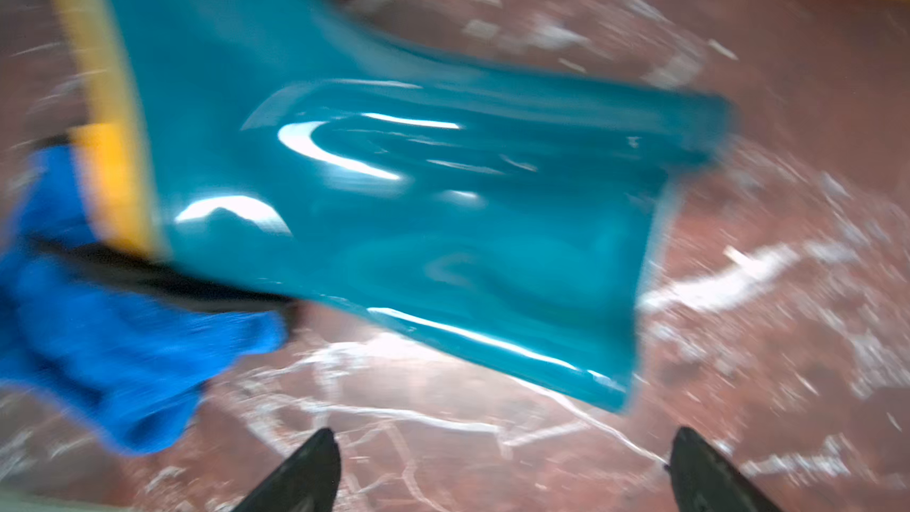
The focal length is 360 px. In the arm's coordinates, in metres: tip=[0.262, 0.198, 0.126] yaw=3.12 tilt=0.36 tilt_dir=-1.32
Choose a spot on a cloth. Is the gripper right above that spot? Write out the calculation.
Cloth: pixel (118, 354)
Where the gripper would land: (525, 307)
Error right in the picture ≈ -0.217 m
Error up in the picture ≈ -0.020 m
Picture right, in the arm's axes = (cos(yaw), sin(yaw)) = (cos(3.12), sin(3.12)) = (-1.000, 0.022)
Picture up, in the arm's axes = (-sin(yaw), cos(yaw)) = (-0.022, -1.000)
Move = error right × picture right + error up × picture up = -0.217 × (-1.000, 0.022) + (-0.020) × (-0.022, -1.000) = (0.217, 0.015) m
Target = tip + move = (0.262, 0.198) + (0.217, 0.015) = (0.479, 0.213) m
Length of the move = √(0.217² + 0.015²) = 0.218 m
Lined up (within 0.02 m)? 0.218 ≥ 0.02, so no
